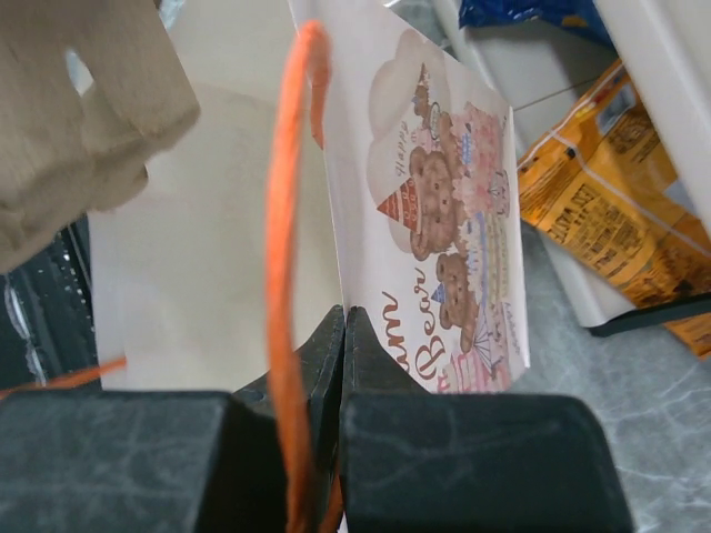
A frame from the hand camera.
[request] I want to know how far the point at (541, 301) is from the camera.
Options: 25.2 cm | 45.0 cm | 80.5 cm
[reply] 45.0 cm
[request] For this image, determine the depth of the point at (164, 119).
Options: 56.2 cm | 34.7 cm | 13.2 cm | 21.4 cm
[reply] 13.2 cm
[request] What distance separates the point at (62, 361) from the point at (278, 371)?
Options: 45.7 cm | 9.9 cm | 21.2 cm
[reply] 45.7 cm
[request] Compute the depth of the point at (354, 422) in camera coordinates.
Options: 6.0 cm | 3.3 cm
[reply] 3.3 cm
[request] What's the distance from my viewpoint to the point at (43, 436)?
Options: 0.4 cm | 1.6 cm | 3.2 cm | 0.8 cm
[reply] 3.2 cm
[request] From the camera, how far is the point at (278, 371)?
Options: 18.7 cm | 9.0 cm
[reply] 9.0 cm
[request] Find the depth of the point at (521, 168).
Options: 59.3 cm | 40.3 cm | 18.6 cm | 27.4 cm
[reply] 40.3 cm
